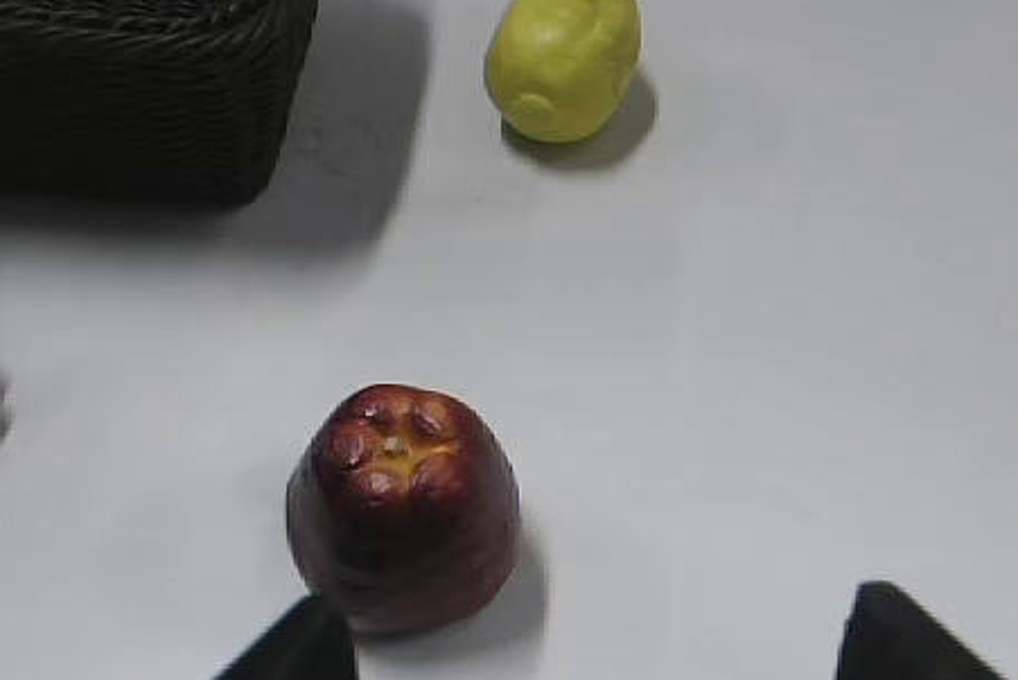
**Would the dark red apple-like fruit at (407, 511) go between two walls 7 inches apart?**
Yes.

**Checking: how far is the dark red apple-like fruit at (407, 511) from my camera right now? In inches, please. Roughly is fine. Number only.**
13

